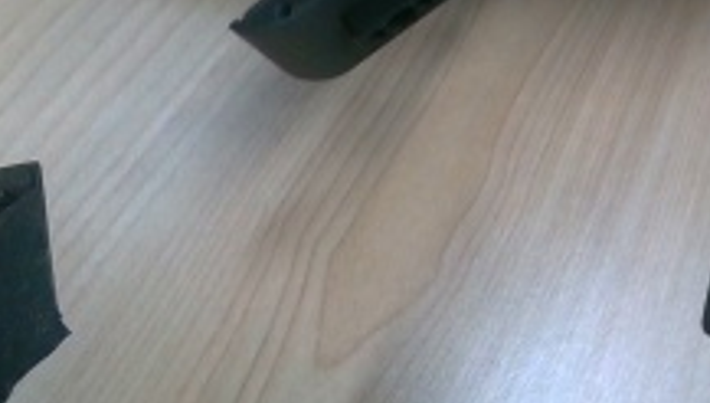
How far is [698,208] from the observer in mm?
186

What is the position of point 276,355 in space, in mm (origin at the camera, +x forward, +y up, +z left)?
(147, -32, 16)

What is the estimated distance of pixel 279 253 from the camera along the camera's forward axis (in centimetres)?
15.8

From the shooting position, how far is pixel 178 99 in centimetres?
17.1

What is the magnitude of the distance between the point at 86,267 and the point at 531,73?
126mm

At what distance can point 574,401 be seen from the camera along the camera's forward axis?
0.155m

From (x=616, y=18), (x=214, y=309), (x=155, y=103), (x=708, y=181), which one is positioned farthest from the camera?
(x=616, y=18)

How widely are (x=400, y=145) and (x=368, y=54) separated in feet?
0.140

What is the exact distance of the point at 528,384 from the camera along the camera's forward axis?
15.5 centimetres

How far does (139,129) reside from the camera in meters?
0.166

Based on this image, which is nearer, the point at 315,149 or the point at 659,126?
the point at 315,149

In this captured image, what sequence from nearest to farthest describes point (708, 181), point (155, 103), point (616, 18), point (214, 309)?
point (214, 309)
point (155, 103)
point (708, 181)
point (616, 18)

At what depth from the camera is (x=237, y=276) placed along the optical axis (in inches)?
6.04

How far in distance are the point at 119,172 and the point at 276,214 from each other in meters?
0.037

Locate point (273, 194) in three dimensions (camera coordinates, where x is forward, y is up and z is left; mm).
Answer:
(164, 2, 19)

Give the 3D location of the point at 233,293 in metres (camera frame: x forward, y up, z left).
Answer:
(0.152, -0.020, 0.026)

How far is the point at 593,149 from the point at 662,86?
34 millimetres

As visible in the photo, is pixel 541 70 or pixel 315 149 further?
pixel 541 70

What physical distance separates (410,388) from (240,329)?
3.7 cm

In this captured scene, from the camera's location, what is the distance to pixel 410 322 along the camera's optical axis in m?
0.156

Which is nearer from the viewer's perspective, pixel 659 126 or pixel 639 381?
pixel 639 381

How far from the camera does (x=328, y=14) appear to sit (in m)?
0.129

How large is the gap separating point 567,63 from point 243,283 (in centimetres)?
11.1
